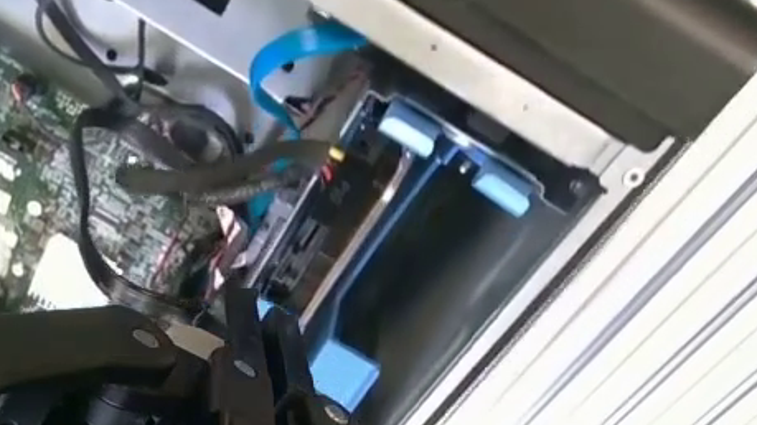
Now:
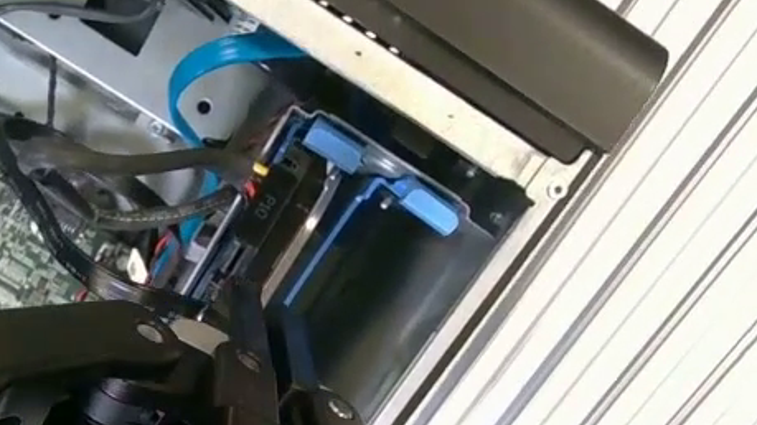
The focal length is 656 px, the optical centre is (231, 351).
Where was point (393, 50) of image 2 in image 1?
[470, 43]
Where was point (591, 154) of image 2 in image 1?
[673, 141]
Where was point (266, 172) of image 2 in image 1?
[342, 157]
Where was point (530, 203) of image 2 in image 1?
[603, 190]
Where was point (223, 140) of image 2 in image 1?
[306, 98]
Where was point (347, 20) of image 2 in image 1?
[424, 15]
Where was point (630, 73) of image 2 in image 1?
[731, 53]
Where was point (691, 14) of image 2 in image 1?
out of view
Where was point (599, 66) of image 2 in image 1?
[691, 51]
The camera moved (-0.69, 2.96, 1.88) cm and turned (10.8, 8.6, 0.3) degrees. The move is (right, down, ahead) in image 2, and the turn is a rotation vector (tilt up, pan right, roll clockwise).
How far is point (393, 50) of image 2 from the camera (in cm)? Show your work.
In image 1: (470, 43)
Lens distortion: small
Without the rotation = (470, 43) rotated by (-10.8, -8.6, -0.3) degrees = (351, 191)
Parallax in y = 191 - 50 = 141 px
Pixels from centre = 191 - 351 = -160 px
Depth = (focal length · move down - pixels from centre · move ahead) / parallax = (656 · 2.96 - (-160) · 1.88) / 141 = (1941.76 - (-300.8)) / 141 = 2242.56 / 141 = 15.9 cm
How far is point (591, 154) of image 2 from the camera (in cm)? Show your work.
In image 1: (673, 141)
Lens distortion: small
Without the rotation = (673, 141) rotated by (-10.8, -8.6, -0.3) degrees = (528, 281)
Parallax in y = 281 - 154 = 127 px
Pixels from centre = 281 - 351 = -70 px
Depth = (focal length · move down - pixels from centre · move ahead) / parallax = (656 · 2.96 - (-70) · 1.88) / 127 = (1941.76 - (-131.6)) / 127 = 2073.36 / 127 = 16.3 cm
